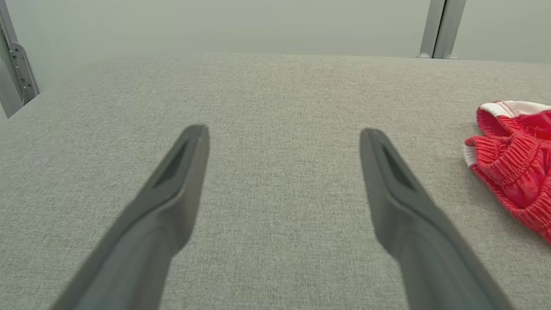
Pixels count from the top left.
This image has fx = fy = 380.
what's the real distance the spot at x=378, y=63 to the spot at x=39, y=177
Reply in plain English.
It comes to 15.7 inches.
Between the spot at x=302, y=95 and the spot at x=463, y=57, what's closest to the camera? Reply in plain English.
The spot at x=302, y=95 is nearer the lens.
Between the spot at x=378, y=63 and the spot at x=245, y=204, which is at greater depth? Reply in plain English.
The spot at x=378, y=63, I'd say.
